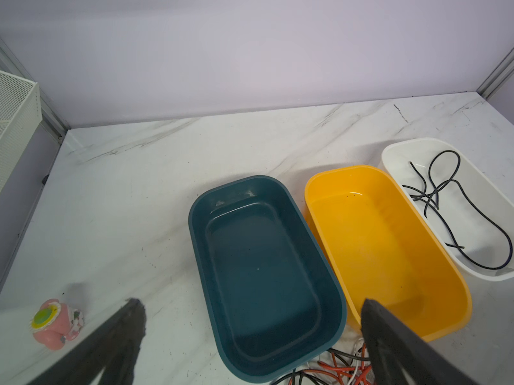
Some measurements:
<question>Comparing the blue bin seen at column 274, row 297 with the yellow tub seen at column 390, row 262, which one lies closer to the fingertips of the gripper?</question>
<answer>blue bin</answer>
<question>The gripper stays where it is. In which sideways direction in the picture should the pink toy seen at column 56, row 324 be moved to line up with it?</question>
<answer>right</answer>
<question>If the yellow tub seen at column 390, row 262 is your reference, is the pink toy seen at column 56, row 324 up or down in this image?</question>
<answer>down</answer>
